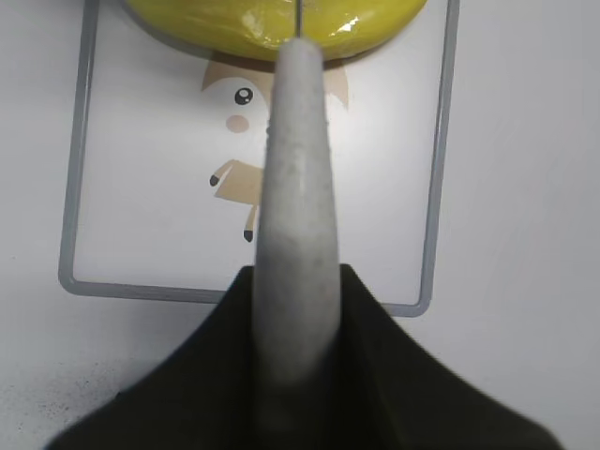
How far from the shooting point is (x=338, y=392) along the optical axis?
0.093m

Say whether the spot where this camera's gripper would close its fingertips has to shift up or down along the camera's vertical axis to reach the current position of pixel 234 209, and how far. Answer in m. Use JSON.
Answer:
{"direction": "up", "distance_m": 0.024}

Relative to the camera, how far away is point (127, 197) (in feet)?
0.884

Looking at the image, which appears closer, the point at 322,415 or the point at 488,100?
the point at 322,415

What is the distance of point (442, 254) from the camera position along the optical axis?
290 millimetres

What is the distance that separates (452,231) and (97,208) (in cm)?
21.5

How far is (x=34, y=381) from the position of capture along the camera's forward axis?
0.269 meters

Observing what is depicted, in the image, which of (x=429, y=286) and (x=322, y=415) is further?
(x=429, y=286)

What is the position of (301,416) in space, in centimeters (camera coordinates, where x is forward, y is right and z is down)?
(8.2, 0.0, 3.7)

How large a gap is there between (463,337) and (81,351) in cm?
23.2

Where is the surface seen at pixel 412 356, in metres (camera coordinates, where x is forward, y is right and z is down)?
(0.078, 0.019, 0.025)

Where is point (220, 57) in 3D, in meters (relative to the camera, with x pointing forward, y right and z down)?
(0.274, -0.048, -0.089)

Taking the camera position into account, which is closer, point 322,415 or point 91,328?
point 322,415

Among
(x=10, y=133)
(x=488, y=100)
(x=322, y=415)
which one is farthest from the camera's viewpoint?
(x=488, y=100)

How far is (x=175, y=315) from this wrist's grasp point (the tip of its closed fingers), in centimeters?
17.7

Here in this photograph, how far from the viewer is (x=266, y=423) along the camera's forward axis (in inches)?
3.26

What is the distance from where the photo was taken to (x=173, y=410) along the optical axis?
62 millimetres

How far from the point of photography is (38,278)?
0.269 m

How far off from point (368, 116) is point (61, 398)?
247mm

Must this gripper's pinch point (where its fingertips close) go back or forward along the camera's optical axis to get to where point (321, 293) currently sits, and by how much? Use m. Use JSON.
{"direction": "back", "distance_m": 0.034}

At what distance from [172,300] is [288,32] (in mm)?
167

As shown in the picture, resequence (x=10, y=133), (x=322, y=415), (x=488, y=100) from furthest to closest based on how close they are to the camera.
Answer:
(x=488, y=100)
(x=10, y=133)
(x=322, y=415)

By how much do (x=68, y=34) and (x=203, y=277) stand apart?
161 mm

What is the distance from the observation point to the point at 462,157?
291 millimetres

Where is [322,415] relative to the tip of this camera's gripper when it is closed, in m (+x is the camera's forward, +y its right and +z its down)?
(-0.038, 0.005, 0.012)

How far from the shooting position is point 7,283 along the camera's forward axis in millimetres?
267

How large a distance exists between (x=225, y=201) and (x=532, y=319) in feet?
0.684
